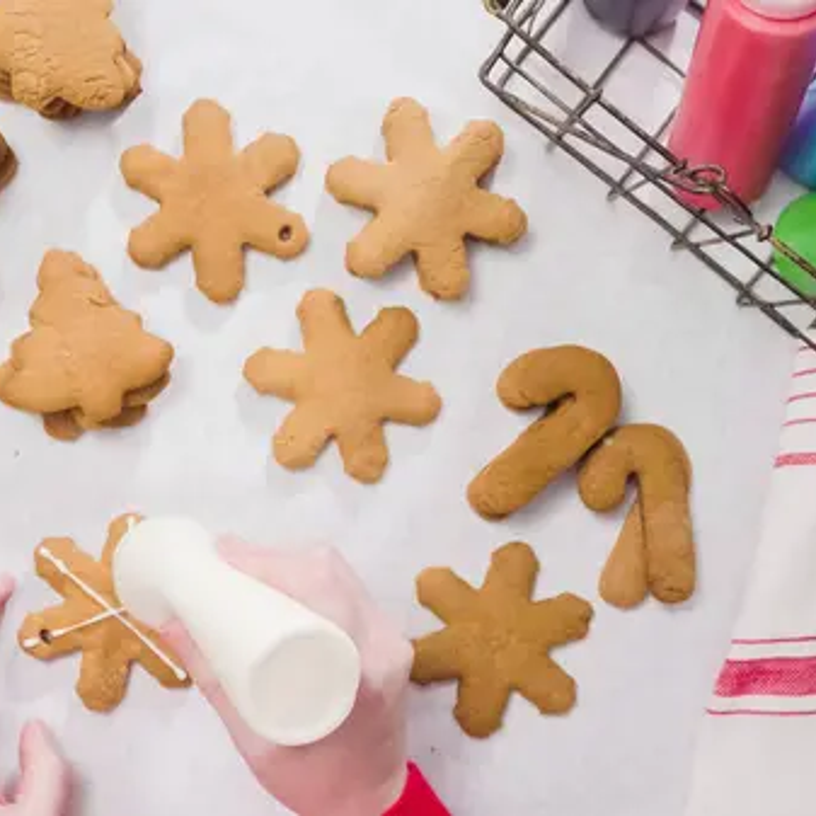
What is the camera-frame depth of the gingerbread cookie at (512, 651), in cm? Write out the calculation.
Edges: (497, 548), (496, 731)
Real size across the line of sight ≈ 10.7 cm
Size in the image = √((497 - 496)² + (731 - 548)²) = 183 px
Focal length ≈ 1320 px
Distance = focal length · real size / size in the image = 1320 · 10.7 / 183 = 77.2 cm
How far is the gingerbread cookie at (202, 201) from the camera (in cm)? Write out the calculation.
Edges: (214, 100), (214, 302)
Real size across the line of sight ≈ 12.4 cm
Size in the image = 302 - 100 = 202 px
Distance = focal length · real size / size in the image = 1320 · 12.4 / 202 = 81.0 cm
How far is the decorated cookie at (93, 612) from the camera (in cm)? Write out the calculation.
Edges: (55, 536), (108, 712)
Real size across the line of sight ≈ 11.0 cm
Size in the image = √((108 - 55)² + (712 - 536)²) = 184 px
Distance = focal length · real size / size in the image = 1320 · 11.0 / 184 = 78.9 cm
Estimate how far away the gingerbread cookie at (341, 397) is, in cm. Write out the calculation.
Edges: (249, 384), (431, 384)
Real size across the line of sight ≈ 10.9 cm
Size in the image = 431 - 249 = 182 px
Distance = focal length · real size / size in the image = 1320 · 10.9 / 182 = 79.1 cm
